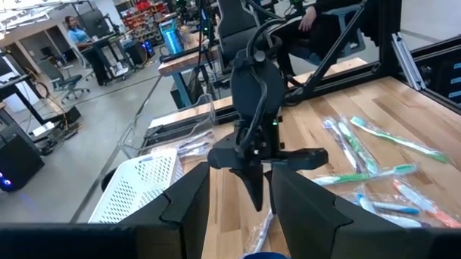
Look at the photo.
Q1. How far the fingers are from the toothbrush seen at (371, 164)?
A1. About 41.3 centimetres from the toothbrush seen at (371, 164).

